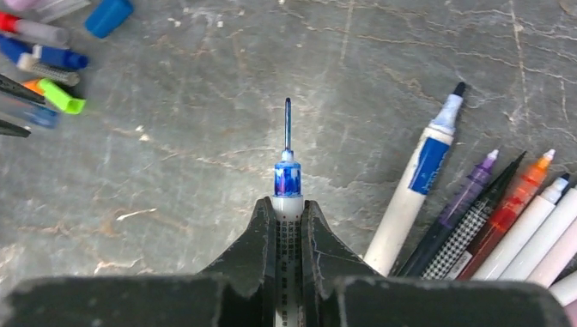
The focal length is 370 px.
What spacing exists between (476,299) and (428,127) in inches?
6.40

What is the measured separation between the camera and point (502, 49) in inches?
7.12

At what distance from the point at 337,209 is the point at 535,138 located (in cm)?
10.6

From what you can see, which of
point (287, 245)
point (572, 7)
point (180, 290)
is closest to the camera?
point (180, 290)

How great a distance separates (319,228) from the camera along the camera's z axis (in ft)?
0.357

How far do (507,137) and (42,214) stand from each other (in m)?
0.322

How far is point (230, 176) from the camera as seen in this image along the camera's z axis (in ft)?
0.764

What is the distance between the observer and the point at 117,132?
10.28 inches

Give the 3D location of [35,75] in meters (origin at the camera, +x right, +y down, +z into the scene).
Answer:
(-0.192, -0.067, 0.284)

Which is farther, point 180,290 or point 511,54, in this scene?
point 511,54

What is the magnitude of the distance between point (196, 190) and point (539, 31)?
0.686 feet

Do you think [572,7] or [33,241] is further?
[33,241]

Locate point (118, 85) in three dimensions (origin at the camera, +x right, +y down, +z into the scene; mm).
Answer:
(-118, -54, 260)

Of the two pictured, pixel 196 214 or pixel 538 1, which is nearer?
pixel 538 1

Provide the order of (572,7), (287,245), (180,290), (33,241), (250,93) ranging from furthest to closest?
(33,241), (250,93), (572,7), (287,245), (180,290)

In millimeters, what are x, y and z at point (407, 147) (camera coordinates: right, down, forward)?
(64, -9, 198)

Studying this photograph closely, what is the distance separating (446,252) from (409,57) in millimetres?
103

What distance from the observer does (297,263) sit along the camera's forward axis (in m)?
0.085

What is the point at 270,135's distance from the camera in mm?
223

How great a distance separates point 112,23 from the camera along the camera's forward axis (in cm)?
25.0

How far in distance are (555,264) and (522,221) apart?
0.079 ft

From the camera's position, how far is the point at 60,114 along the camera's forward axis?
0.912ft

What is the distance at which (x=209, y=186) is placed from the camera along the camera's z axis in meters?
0.238
